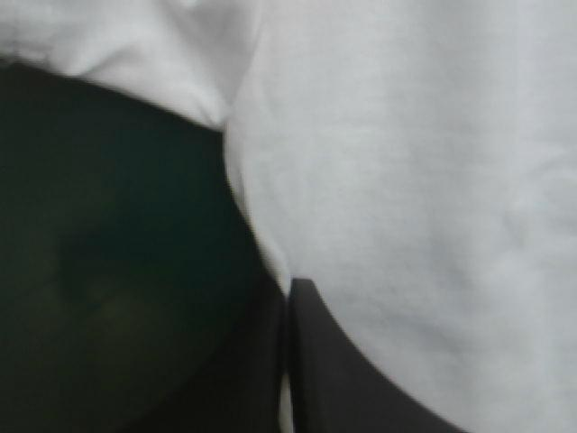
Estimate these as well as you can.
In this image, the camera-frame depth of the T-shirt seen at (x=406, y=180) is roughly 0.132 m.
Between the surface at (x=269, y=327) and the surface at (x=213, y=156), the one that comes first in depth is the surface at (x=269, y=327).
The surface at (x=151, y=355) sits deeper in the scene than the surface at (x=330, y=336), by 0.034 m.
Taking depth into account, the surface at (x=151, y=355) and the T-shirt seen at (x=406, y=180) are 0.087 m apart.
